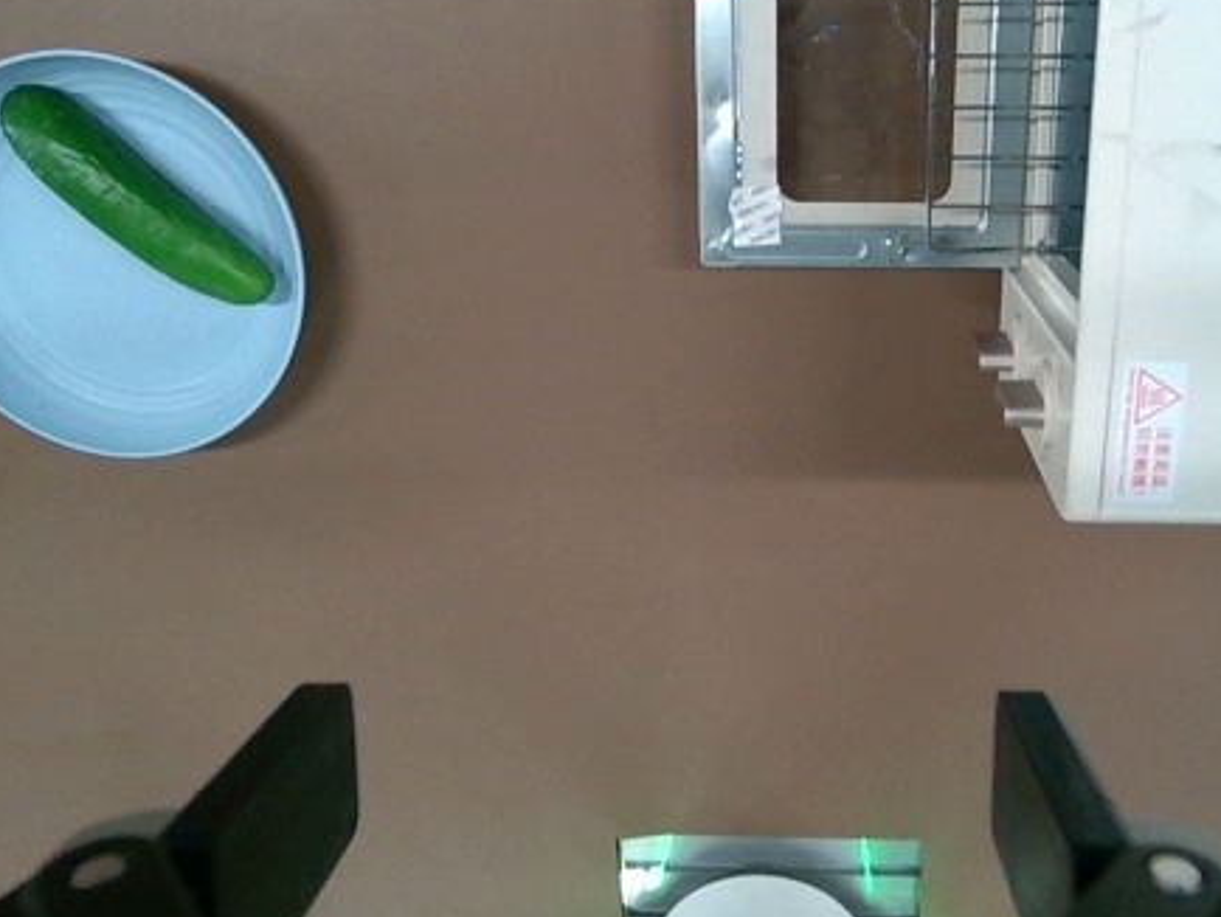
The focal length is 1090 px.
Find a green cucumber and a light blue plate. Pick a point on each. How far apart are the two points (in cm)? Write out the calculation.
Green cucumber: pixel (105, 178), depth ≈ 55.7 cm
Light blue plate: pixel (116, 361), depth ≈ 62.0 cm
Offset across the image ≈ 10.2 cm
Depth offset = 62.0 − 55.7 = 6.3 cm
Straight-line distance = √(offset across the image² + depth offset²) = √(10.2² + 6.3²) = 12.0 cm
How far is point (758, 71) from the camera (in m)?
0.538
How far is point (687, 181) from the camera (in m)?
0.591
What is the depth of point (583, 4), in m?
0.567
